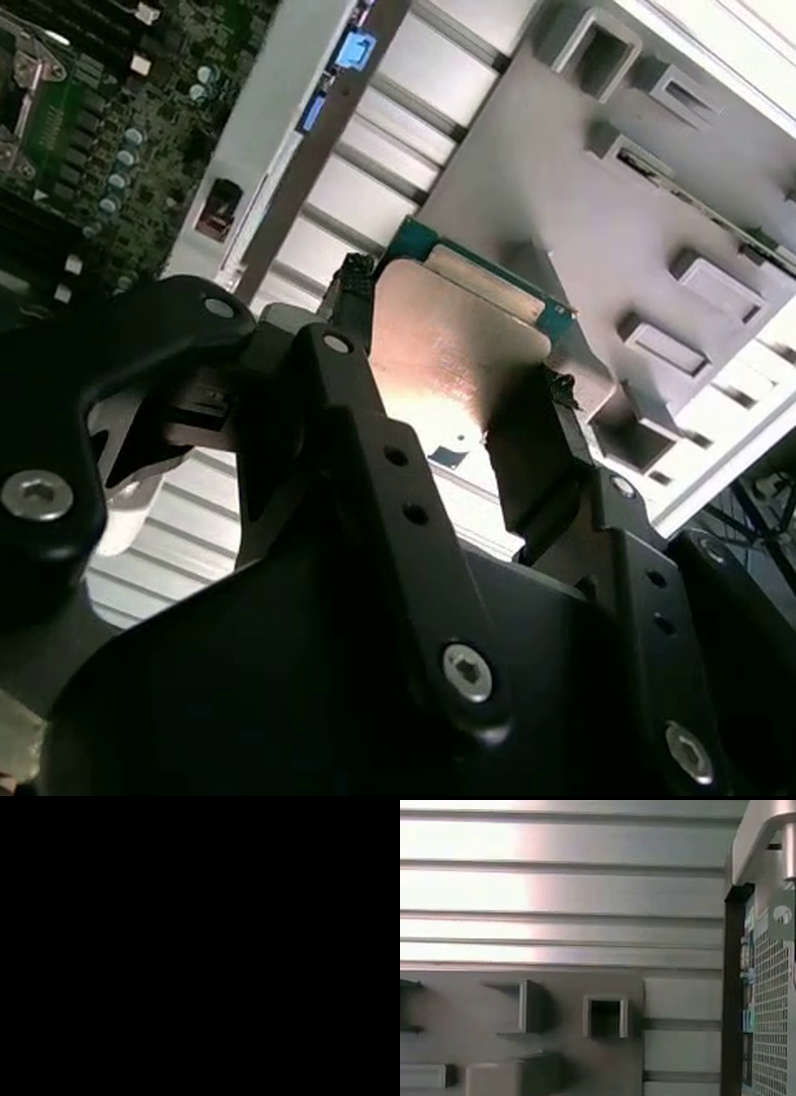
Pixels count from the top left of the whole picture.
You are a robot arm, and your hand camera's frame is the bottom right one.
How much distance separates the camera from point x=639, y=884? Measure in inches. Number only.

16.1

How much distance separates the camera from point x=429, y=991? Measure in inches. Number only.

16.0

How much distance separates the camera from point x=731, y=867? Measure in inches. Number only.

13.9

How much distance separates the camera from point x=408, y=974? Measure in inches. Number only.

16.2

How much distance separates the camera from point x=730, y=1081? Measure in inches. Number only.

14.1

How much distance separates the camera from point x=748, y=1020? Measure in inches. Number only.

13.5

